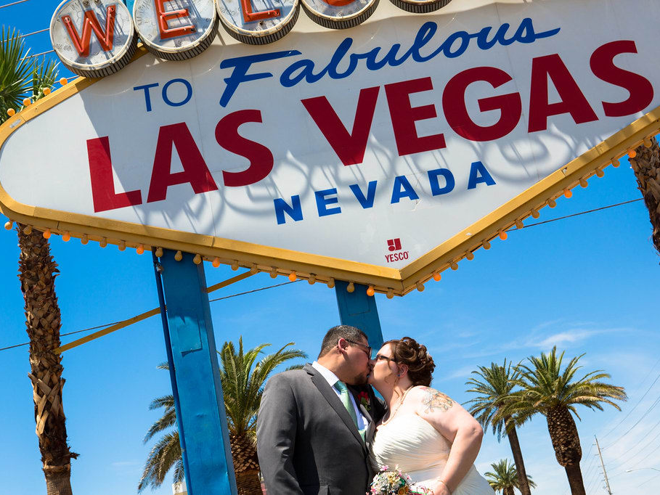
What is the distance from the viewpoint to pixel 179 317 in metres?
7.07

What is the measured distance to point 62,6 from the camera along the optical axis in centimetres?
763

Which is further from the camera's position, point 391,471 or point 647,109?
point 647,109

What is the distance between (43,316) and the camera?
15144mm

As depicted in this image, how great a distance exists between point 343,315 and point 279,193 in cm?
129

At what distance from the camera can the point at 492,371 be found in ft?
112

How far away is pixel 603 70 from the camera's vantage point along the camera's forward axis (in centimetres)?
729

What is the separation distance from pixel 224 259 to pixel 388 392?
2.48 meters

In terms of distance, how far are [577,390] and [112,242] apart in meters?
25.3

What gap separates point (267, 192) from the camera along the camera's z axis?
23.6ft

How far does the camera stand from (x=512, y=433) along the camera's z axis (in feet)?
117

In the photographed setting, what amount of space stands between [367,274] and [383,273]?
14 cm

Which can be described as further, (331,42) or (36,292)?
(36,292)

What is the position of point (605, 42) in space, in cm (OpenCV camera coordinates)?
(266, -198, 739)

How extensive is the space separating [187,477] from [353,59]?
4200 millimetres

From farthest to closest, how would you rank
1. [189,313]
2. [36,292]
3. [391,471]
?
[36,292]
[189,313]
[391,471]

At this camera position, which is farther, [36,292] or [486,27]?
[36,292]

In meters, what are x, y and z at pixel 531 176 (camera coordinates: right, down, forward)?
(1.85, -0.65, 7.02)

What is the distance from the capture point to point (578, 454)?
28494 mm

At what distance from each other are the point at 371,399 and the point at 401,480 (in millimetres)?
966

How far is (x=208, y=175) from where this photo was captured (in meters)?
7.28

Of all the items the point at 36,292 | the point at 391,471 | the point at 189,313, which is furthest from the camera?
the point at 36,292

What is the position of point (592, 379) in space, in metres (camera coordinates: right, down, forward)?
(9.99, 5.02, 29.24)
